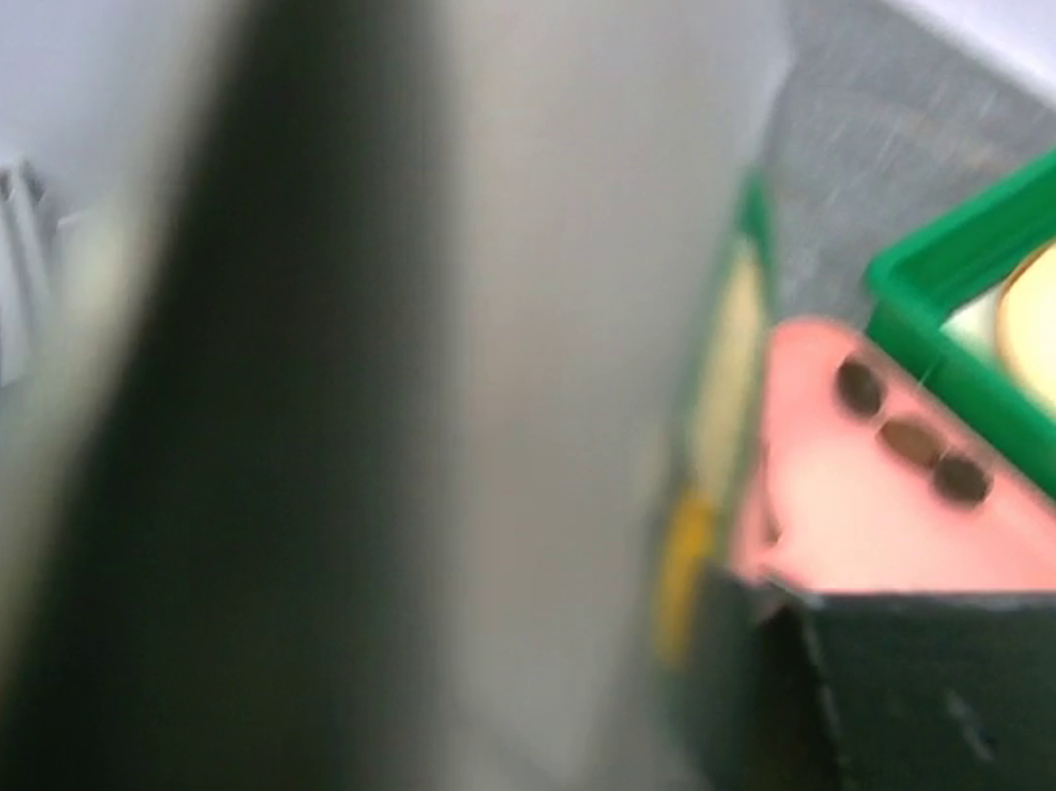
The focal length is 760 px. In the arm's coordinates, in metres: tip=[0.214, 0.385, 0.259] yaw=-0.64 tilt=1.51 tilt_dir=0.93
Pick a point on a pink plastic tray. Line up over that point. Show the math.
Pink plastic tray: at (863, 521)
Spot straight below the gripper: (562, 722)
Gap right in the image ≈ 0.157 m
Gap up in the image ≈ 0.092 m
Image right, in the arm's axes = (cos(yaw), sin(yaw)) = (cos(-0.64), sin(-0.64)) = (0.802, -0.597)
Image up, in the arm's axes = (-sin(yaw), cos(yaw)) = (0.597, 0.802)
Move = gap right · image right + gap up · image up = 0.157 · (0.802, -0.597) + 0.092 · (0.597, 0.802) = (0.181, -0.020) m
Goal = tip + move = (0.214, 0.385) + (0.181, -0.020) = (0.395, 0.365) m
Length of the move = √(0.181² + (-0.020)²) = 0.182 m
Lined up before moving (within 0.02 m)? 0.182 ≥ 0.02, so no
